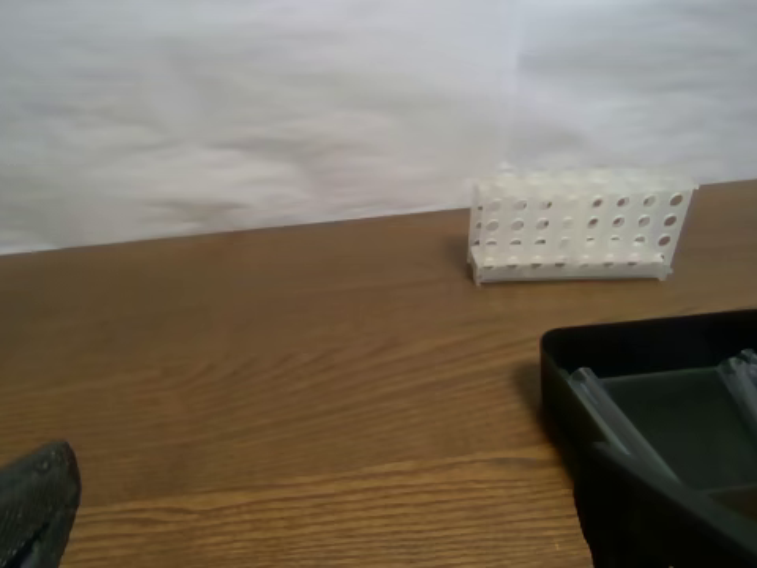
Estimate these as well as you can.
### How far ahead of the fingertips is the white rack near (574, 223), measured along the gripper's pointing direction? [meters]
0.38m.

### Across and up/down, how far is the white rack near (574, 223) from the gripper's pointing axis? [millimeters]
Right by 205mm / down by 83mm.

